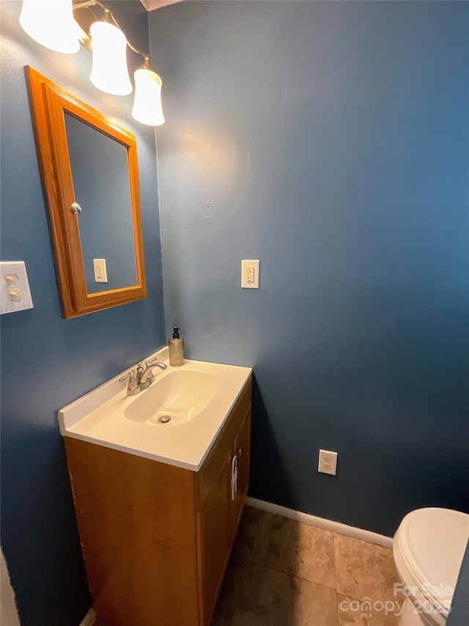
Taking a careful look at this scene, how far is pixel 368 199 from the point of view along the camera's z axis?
3.37ft

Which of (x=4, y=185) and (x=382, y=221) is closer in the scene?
(x=4, y=185)

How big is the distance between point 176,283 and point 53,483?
2.93ft

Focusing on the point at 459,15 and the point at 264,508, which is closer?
the point at 459,15

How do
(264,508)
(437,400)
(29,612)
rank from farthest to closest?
(264,508), (437,400), (29,612)

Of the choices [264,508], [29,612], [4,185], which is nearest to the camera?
[4,185]

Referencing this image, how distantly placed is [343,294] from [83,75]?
119cm

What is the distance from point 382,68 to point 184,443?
1.41 m

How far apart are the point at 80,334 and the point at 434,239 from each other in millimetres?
1294

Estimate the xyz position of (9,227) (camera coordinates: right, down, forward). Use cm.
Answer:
(-57, -21, 67)

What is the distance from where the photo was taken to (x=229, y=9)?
3.43 ft

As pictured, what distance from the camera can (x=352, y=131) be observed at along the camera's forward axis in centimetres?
100

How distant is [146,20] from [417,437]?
2106 mm

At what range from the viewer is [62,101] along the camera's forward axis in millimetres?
768

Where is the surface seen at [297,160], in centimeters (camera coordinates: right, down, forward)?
(25, -61, 108)

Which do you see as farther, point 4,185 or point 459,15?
point 459,15

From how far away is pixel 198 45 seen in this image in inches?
43.4

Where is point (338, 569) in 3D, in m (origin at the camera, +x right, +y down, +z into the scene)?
(0.46, 1.14, 1.19)

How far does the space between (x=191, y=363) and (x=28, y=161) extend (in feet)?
3.23

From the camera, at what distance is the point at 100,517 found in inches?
34.2

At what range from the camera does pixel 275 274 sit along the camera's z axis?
1.19m

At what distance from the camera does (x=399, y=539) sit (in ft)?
3.00

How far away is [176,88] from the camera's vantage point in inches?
45.5
